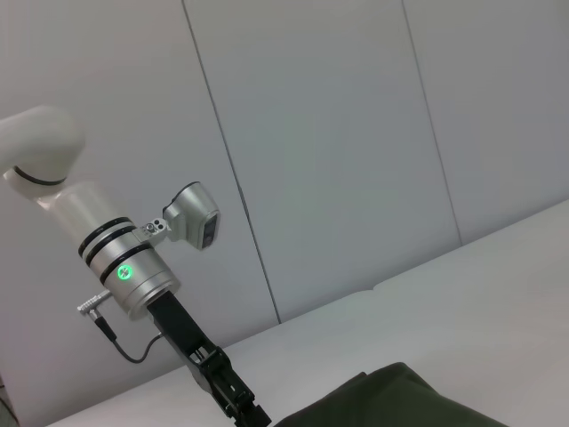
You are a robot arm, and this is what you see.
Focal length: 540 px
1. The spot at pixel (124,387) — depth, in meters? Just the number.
0.813
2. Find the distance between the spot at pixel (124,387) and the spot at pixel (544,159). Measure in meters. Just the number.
0.909
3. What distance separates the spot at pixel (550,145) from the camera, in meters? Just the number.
1.123
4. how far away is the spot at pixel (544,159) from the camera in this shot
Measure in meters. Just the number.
1.119
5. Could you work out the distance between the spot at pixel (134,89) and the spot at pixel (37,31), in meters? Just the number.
0.151
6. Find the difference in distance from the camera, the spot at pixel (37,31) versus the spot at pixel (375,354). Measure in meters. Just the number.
0.117
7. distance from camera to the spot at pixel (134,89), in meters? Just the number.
0.826
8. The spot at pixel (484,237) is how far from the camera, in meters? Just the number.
1.069
